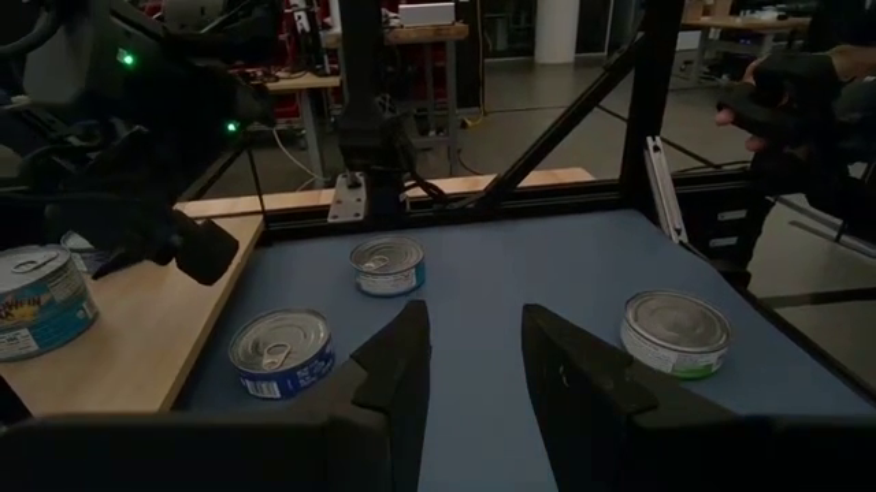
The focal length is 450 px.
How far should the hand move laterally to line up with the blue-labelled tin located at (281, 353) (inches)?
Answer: 6 in to the left.
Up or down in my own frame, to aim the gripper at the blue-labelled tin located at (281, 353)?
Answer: Down.
